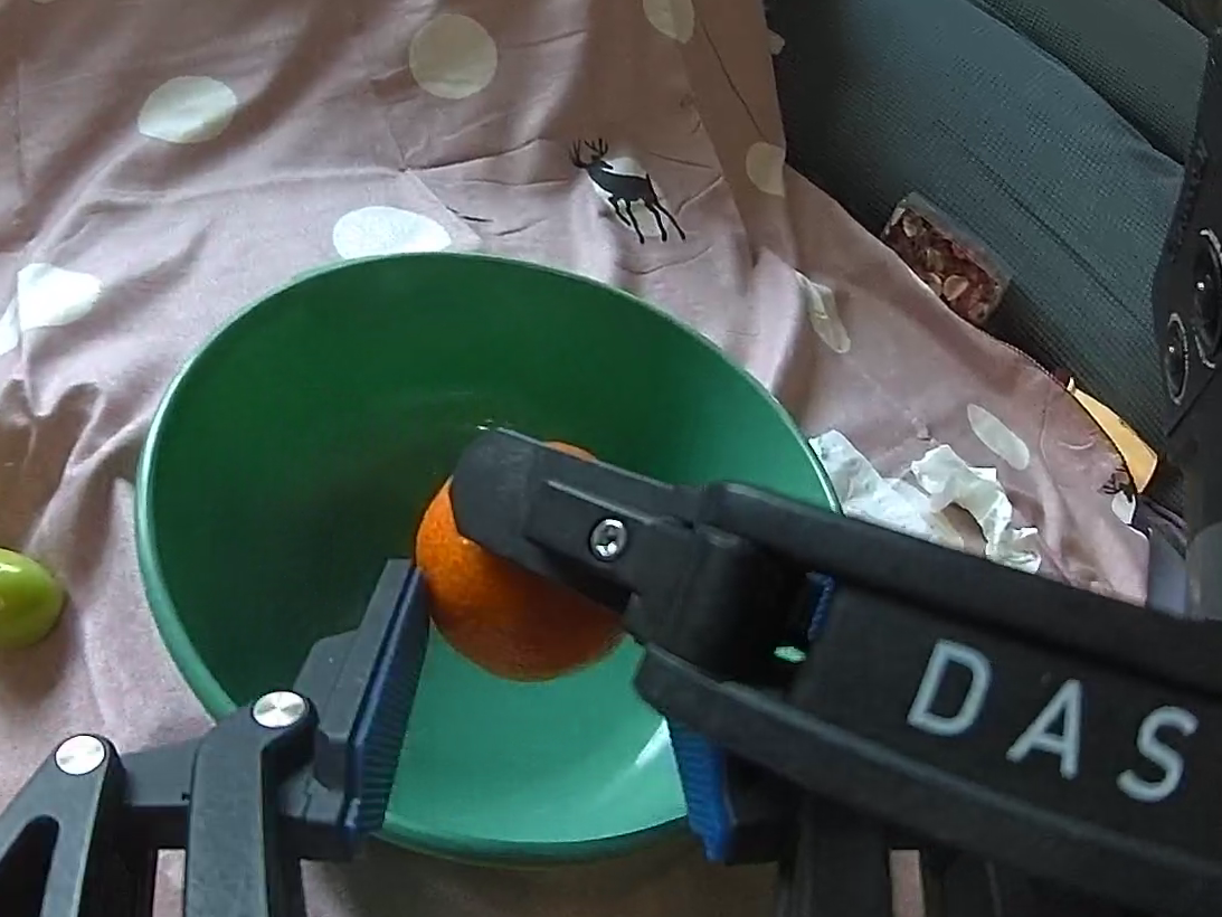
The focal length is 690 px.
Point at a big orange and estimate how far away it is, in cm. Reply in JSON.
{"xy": [515, 624], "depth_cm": 10.7}
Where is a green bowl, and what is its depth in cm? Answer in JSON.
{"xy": [304, 442], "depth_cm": 21.0}
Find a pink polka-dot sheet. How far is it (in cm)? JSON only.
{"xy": [341, 84], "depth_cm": 42.7}
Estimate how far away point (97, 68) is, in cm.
33.7
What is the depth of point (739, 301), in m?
0.45
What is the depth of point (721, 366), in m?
0.24
